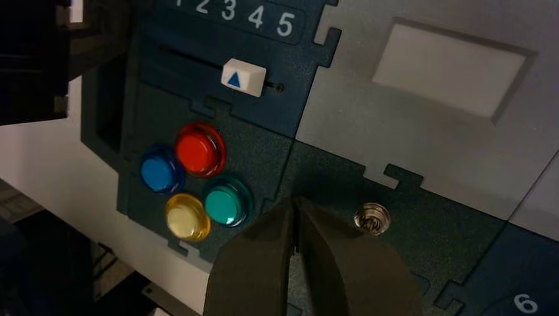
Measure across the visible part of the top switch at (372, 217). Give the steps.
True size: about 1.7 cm
Edge pixels: (356, 210), (389, 225)
Size in the image = sqrt((389 - 356)^2 + (225 - 210)^2) = 36 px
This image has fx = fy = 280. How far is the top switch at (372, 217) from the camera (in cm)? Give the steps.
Depth = focal length * true size / size in the image = 280 * 1.7 / 36 = 13.2 cm
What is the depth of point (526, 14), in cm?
9.9
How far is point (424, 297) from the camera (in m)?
0.139
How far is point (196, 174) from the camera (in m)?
0.161
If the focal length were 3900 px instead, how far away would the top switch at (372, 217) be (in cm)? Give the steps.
Depth = focal length * true size / size in the image = 3900 * 1.7 / 36 = 184.2 cm
